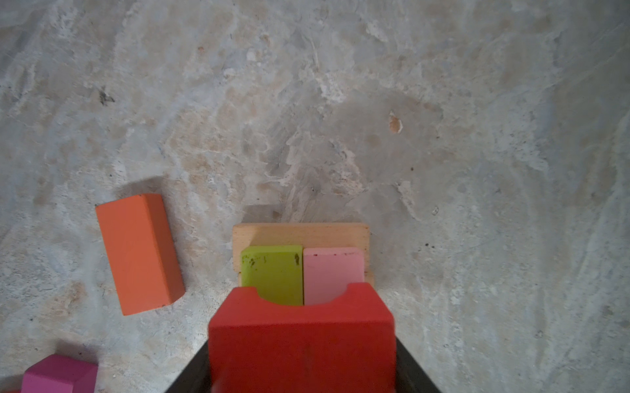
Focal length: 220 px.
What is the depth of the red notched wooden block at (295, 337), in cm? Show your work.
Real size ≈ 5.9 cm
Opposite edges: (208, 337), (395, 337)
Apparent size = 395 - 208 = 187 px
Distance = focal length · real size / apparent size = 220 · 5.9 / 187 = 6.9 cm
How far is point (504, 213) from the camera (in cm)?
13.2
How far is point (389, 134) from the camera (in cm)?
13.2
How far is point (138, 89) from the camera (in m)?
0.13
